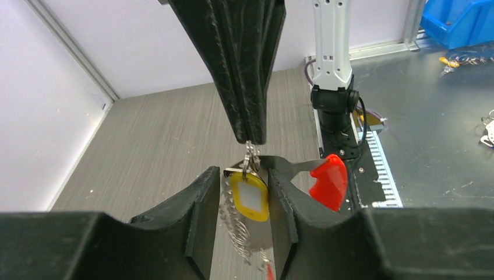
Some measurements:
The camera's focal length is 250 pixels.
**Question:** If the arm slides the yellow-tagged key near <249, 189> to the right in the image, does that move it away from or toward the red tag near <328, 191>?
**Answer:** toward

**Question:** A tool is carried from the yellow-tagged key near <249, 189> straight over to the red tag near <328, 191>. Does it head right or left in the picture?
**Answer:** right

